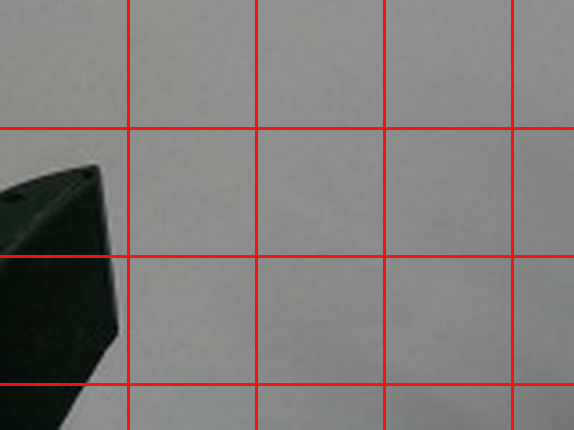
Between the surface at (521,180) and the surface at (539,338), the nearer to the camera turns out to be the surface at (539,338).
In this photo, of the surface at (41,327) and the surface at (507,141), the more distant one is the surface at (507,141).
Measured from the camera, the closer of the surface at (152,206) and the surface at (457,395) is the surface at (457,395).
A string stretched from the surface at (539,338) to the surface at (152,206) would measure 3.5 inches.
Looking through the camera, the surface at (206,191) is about 7.1 inches away.
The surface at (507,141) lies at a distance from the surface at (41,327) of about 4.8 inches.
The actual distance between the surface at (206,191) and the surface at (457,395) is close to 3.0 inches.
